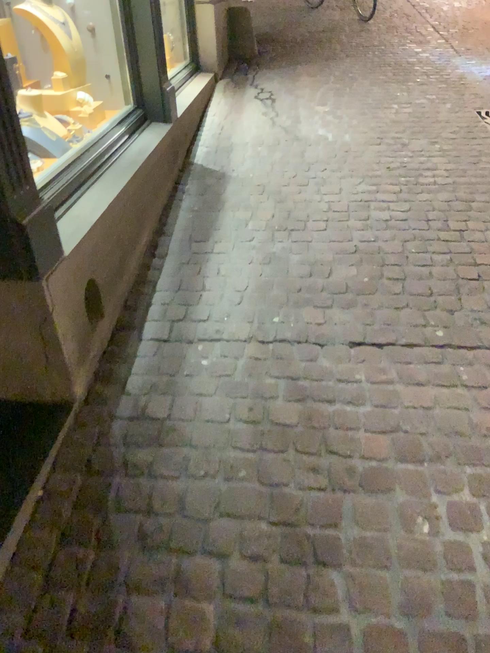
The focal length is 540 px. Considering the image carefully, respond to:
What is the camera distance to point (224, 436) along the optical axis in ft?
5.42

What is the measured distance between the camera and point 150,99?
3.09 meters

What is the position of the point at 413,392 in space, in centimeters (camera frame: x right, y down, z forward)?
(55, 24, 176)

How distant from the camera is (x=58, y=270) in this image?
164 centimetres

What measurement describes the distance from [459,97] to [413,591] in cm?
410

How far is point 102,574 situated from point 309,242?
5.62ft

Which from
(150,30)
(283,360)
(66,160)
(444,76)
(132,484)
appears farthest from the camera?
(444,76)

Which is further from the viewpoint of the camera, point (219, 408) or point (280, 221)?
point (280, 221)

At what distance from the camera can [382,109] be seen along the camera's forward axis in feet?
13.5

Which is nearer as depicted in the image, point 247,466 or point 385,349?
point 247,466

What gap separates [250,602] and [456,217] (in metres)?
2.12

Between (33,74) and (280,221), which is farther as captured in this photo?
(33,74)

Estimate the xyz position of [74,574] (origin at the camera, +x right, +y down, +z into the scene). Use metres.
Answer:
(-0.41, 0.62, 1.32)

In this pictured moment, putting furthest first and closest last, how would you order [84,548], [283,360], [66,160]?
[66,160] → [283,360] → [84,548]

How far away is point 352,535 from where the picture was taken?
1366 mm

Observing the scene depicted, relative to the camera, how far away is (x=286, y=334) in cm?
204

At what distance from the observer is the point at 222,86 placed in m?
4.80

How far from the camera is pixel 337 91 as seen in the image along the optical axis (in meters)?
4.52

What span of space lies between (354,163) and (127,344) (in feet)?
6.45

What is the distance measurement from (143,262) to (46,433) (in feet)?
3.51

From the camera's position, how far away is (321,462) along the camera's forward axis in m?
1.56

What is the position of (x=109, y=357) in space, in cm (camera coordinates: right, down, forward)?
(-49, 14, 200)

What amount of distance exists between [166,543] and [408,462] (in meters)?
0.70
